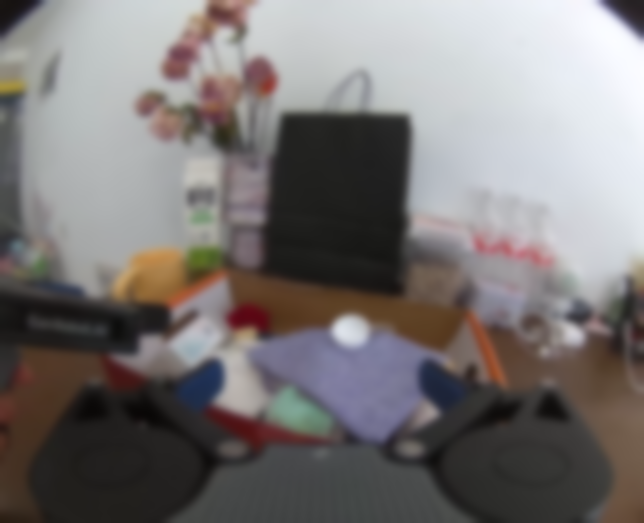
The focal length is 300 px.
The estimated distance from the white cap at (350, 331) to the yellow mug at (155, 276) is 12.4 in.
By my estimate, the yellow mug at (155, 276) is 15.5 in from the camera.
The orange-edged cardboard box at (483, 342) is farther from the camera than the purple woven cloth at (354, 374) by 2.1 in.
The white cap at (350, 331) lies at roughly 9.5 in from the camera.
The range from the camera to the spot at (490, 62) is 15.9 in.
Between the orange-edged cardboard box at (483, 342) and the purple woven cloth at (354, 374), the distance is 5.7 in.
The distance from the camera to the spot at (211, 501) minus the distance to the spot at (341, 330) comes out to -8.0 in.
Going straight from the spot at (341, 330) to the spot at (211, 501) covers 8.1 in.
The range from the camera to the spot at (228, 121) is 18.5 in.
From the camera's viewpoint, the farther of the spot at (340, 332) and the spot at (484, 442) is the spot at (340, 332).
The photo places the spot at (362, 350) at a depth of 9.1 in.
